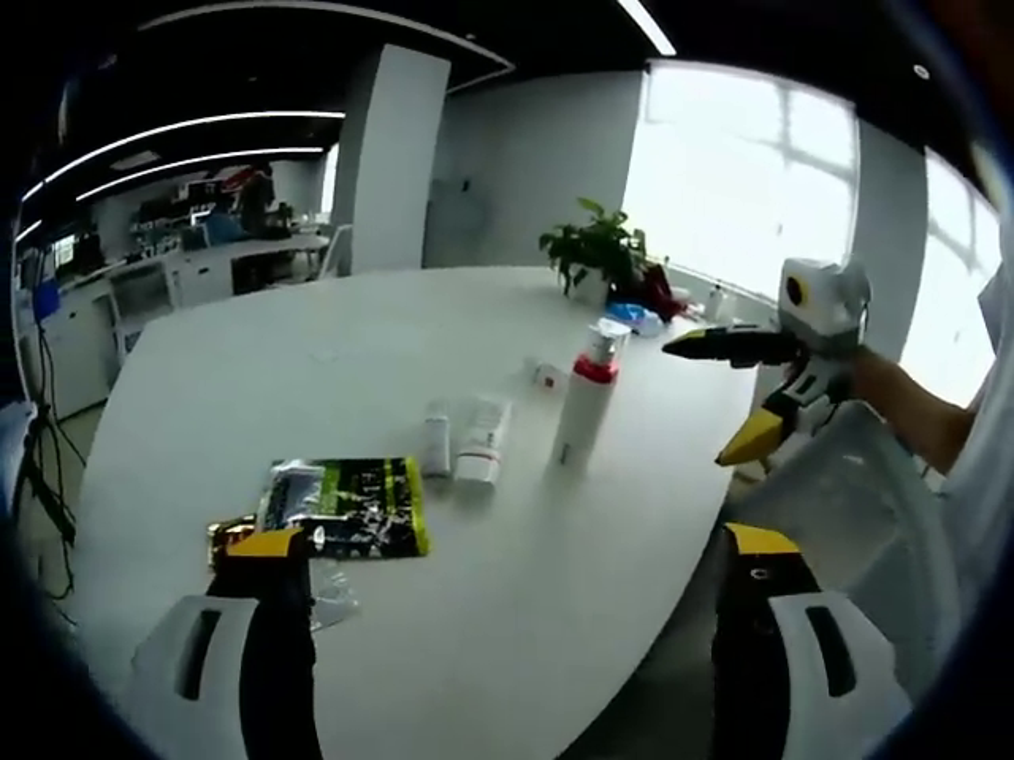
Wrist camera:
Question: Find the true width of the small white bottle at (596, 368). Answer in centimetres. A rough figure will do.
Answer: 4cm

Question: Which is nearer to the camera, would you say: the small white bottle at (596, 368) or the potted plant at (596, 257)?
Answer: The small white bottle

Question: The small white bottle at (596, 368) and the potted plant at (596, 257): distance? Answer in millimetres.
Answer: 806mm

